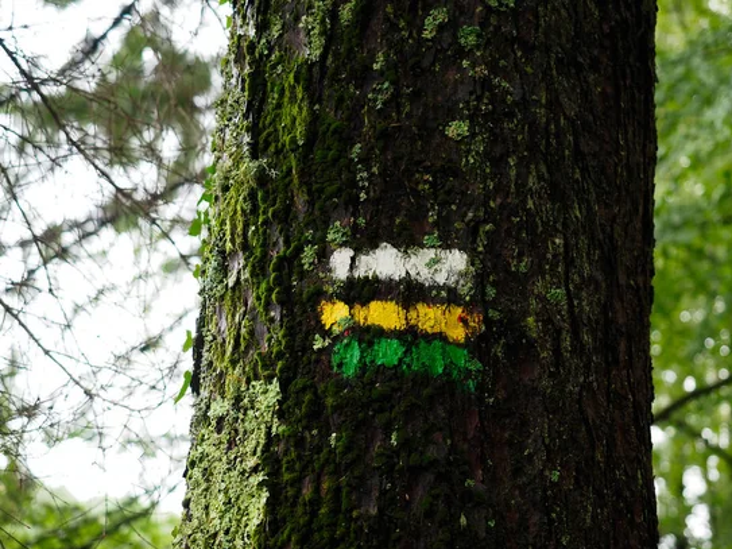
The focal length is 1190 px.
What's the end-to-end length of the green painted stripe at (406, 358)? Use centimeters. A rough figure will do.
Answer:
12
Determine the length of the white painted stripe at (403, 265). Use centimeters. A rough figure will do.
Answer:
12
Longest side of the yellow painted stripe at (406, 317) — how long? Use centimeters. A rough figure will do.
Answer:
14
